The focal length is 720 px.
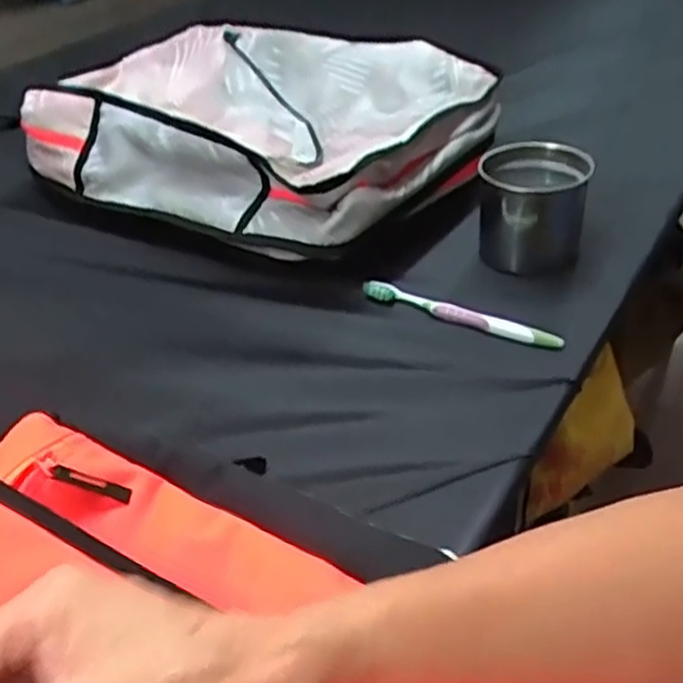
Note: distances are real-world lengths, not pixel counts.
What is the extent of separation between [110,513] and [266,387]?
7.33 inches

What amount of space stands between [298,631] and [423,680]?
55 millimetres

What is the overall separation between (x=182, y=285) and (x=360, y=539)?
1.291 feet

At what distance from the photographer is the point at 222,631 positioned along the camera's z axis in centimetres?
24.8

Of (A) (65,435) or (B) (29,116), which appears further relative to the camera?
(B) (29,116)

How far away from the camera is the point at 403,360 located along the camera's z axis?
59.8 cm

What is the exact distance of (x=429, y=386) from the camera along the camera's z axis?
0.58 m

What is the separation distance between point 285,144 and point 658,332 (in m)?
0.69

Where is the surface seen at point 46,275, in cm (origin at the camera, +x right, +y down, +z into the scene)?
(-30.7, -6.9, 75.1)

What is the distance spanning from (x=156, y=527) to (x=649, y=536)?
0.875 ft

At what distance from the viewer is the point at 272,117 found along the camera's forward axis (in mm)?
878

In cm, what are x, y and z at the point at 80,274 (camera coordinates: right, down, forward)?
(-27.1, -7.0, 75.0)

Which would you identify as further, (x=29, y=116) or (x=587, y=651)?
(x=29, y=116)

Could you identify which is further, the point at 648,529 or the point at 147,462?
the point at 147,462

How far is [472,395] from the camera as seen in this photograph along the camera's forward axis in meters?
0.57

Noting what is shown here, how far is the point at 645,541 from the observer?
12.11 inches

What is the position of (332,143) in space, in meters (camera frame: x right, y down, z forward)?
(-0.010, -0.223, 0.813)

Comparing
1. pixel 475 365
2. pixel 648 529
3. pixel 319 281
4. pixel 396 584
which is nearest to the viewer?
pixel 396 584

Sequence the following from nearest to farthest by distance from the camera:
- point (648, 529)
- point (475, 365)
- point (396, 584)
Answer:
point (396, 584) → point (648, 529) → point (475, 365)

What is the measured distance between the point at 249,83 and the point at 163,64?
0.431 ft

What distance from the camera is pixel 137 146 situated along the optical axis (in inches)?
30.51

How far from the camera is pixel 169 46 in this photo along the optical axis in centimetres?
97.8

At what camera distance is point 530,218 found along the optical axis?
0.72 metres
